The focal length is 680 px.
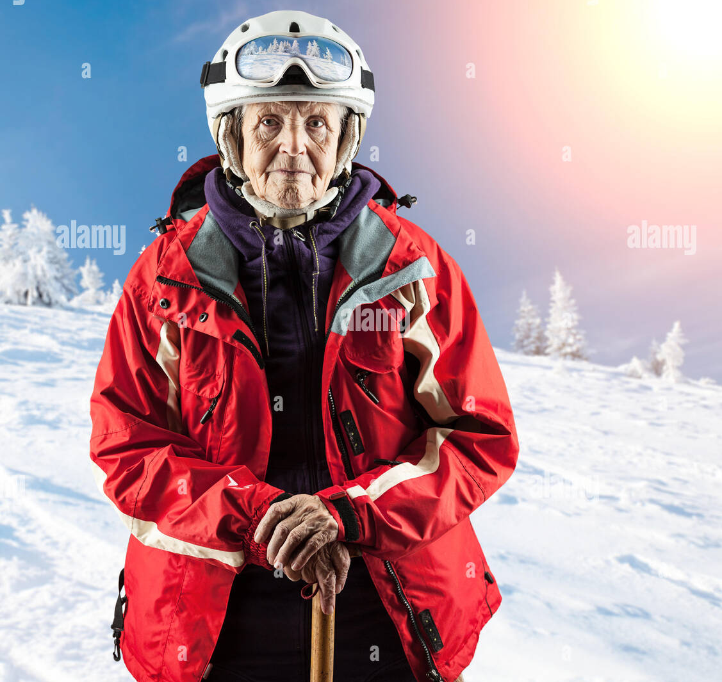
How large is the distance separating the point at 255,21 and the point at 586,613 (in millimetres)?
4457

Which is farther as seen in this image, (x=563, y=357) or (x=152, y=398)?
(x=563, y=357)

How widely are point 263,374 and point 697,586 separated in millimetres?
4814

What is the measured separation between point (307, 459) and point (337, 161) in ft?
3.32

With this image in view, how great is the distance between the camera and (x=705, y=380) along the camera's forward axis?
46.8 ft

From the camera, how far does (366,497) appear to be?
78.8 inches

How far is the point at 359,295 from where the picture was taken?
2183 mm

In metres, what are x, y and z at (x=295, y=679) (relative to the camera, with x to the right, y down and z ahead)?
(-0.21, 1.09, 2.17)

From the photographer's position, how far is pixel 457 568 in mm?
2262

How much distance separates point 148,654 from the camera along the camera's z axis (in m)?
2.20

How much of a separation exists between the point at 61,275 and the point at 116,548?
15458mm

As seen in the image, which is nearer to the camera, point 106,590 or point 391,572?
point 391,572

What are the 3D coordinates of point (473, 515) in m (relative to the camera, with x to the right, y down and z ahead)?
(0.97, 1.51, 5.81)

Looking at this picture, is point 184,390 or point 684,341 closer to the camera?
point 184,390

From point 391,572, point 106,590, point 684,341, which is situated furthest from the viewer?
point 684,341

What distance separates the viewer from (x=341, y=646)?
7.25 ft

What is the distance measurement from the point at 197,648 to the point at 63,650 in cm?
247

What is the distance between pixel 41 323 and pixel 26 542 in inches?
405

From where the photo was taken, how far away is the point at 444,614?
2197mm

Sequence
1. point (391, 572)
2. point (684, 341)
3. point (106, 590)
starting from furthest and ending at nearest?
point (684, 341) → point (106, 590) → point (391, 572)

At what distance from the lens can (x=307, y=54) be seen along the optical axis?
2257 millimetres

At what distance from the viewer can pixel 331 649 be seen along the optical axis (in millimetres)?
2094

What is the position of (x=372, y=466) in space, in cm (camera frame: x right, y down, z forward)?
(4, 41, 222)
